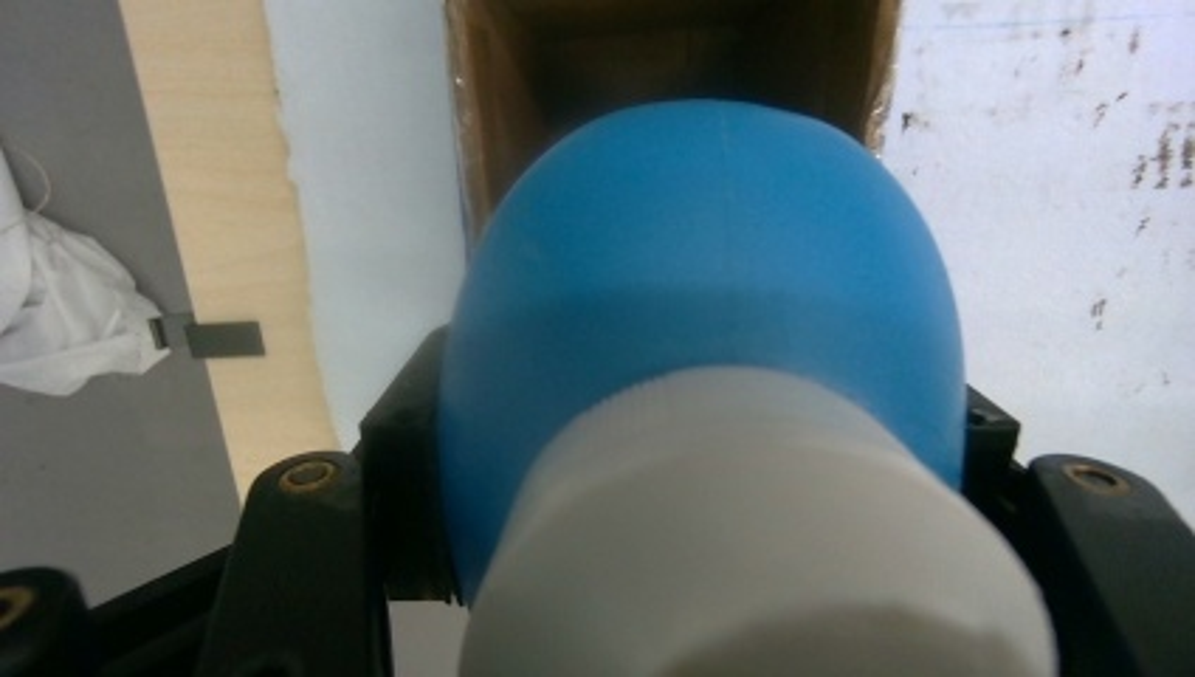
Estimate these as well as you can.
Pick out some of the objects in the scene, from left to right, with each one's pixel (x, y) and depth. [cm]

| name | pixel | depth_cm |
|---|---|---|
| white plastic bag | [71, 311] | 102.2 |
| brown cardboard box | [525, 74] | 22.6 |

